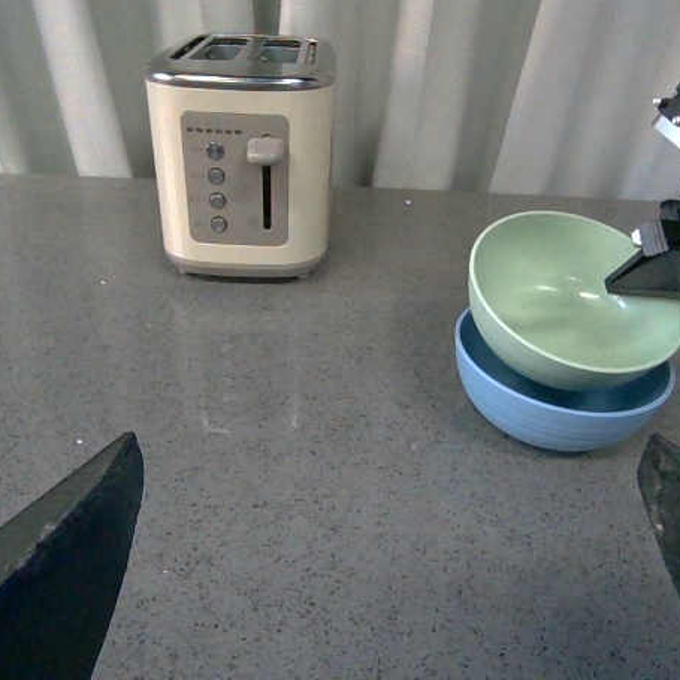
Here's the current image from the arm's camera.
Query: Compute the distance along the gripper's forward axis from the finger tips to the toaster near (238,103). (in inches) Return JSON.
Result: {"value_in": 15.6}
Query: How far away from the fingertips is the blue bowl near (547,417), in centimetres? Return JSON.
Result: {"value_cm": 25.6}
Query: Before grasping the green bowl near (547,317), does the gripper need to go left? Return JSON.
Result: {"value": false}
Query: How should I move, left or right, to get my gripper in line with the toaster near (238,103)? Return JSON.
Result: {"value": "left"}
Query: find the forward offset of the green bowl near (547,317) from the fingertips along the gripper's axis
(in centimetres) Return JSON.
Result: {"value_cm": 29.6}
